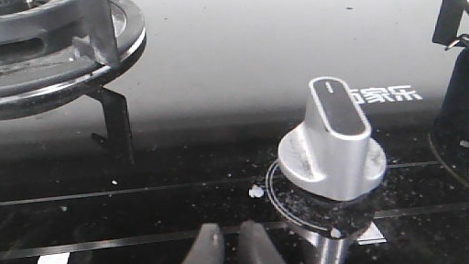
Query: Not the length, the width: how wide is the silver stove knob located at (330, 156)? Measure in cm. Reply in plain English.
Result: To fit around the silver stove knob located at (330, 156), the fingers should spread 3.7cm.
